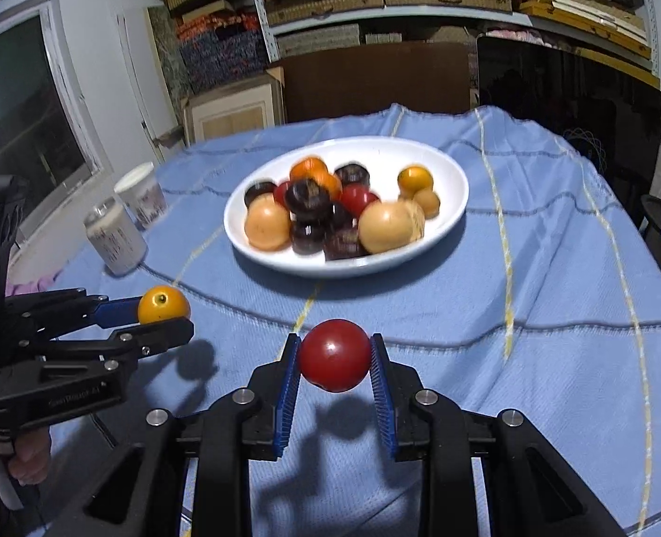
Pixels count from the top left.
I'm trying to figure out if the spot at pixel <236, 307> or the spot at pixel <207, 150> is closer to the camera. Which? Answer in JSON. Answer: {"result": "spot at pixel <236, 307>"}
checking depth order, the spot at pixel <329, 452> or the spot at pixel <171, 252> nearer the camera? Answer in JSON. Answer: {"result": "spot at pixel <329, 452>"}
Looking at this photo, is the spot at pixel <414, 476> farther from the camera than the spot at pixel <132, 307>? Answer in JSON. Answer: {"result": false}
